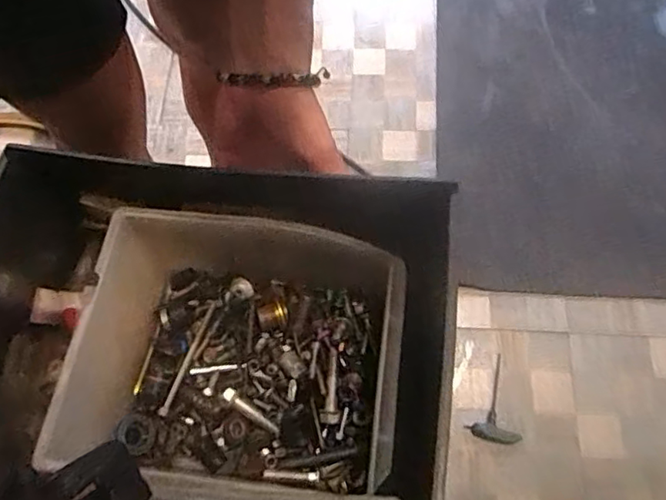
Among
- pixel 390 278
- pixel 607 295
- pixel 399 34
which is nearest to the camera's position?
pixel 390 278

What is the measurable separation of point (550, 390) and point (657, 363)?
195mm

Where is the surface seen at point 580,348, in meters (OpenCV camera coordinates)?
(0.436, 0.173, 1.044)

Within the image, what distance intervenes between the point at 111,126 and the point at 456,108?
814mm

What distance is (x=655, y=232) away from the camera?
110.8 cm

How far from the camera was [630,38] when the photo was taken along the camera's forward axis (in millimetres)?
1282

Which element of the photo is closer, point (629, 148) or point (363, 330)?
point (363, 330)

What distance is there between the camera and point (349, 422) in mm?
422

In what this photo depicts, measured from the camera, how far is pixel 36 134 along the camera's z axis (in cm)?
128.1

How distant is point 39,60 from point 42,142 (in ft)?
2.779

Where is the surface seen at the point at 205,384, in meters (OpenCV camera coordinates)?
(-0.092, 0.096, 0.428)

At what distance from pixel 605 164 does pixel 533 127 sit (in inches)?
6.28

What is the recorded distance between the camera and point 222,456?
416 mm

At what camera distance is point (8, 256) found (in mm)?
472

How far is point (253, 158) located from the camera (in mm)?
447

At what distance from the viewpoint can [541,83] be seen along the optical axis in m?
1.233

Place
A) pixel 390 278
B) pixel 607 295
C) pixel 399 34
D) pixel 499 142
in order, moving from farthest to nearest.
pixel 399 34 → pixel 499 142 → pixel 607 295 → pixel 390 278

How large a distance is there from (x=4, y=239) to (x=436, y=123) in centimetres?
91.7

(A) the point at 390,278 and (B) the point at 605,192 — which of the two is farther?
(B) the point at 605,192

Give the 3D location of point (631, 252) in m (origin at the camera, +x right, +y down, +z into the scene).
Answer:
(0.561, 0.003, 1.102)

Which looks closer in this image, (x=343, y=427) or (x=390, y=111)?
(x=343, y=427)

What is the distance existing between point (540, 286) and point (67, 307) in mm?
863

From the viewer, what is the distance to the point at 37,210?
0.477 meters
